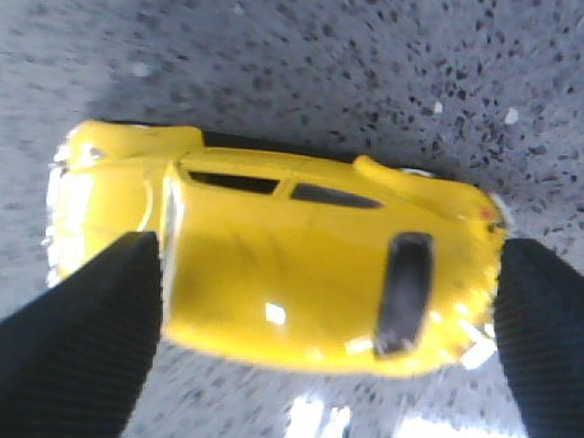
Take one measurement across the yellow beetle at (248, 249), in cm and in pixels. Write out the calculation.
Actual size ≈ 9.0 cm
Endpoints: (48, 216), (494, 290)
Apparent size = √((494 - 48)² + (290 - 216)²) = 452 px
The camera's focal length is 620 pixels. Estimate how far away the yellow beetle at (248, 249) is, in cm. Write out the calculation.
Depth = focal length · actual size / apparent size = 620 · 9.0 / 452 = 12.3 cm
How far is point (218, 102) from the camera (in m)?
0.17
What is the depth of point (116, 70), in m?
0.17
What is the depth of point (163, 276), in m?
0.12
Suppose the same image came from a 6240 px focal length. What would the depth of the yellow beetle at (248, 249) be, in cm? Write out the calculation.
Depth = focal length · actual size / apparent size = 6240 · 9.0 / 452 = 124.2 cm
